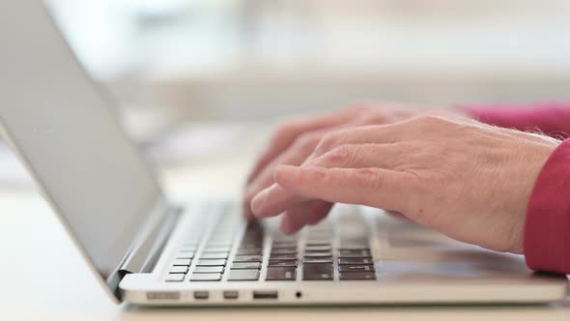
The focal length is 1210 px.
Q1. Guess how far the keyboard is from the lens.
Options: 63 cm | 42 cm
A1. 63 cm

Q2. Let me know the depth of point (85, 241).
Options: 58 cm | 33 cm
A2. 58 cm

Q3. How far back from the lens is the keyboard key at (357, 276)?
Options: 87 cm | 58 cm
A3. 58 cm

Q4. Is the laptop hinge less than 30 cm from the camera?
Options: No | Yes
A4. No

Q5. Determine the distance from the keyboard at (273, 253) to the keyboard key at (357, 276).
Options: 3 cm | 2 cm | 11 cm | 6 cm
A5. 6 cm

